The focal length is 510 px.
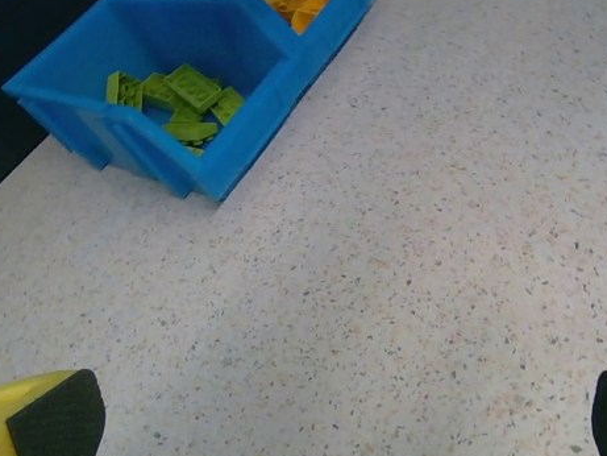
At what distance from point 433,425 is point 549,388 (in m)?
0.07

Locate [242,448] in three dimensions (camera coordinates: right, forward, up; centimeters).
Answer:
(-3.7, 32.4, -13.6)

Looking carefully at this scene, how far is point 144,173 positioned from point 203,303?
0.532 feet

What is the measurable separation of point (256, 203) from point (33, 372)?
22.3cm

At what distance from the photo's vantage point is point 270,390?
33.9cm

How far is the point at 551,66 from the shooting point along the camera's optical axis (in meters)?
0.41

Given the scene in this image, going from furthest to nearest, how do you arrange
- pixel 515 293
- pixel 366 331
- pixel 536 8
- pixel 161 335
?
pixel 536 8 → pixel 161 335 → pixel 366 331 → pixel 515 293

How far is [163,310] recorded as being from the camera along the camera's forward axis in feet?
1.35

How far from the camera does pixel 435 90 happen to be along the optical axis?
44.7cm

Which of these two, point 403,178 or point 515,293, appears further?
point 403,178

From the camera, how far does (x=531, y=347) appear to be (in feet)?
0.96

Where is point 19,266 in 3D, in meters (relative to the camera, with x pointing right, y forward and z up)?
(-0.274, 0.514, -0.037)

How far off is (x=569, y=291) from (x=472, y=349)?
0.228 feet

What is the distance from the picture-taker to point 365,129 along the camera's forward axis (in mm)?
450

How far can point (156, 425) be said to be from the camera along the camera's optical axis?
0.36m

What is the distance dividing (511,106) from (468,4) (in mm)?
162

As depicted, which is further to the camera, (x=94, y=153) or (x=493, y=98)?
(x=94, y=153)

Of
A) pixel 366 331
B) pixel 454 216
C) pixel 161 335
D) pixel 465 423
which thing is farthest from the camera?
pixel 161 335

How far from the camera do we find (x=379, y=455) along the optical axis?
0.953ft

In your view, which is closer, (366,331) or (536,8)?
(366,331)

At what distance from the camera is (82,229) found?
0.51 metres

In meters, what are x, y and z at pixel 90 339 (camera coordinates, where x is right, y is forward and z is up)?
(-0.170, 0.425, -0.089)

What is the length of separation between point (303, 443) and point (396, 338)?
0.280 feet
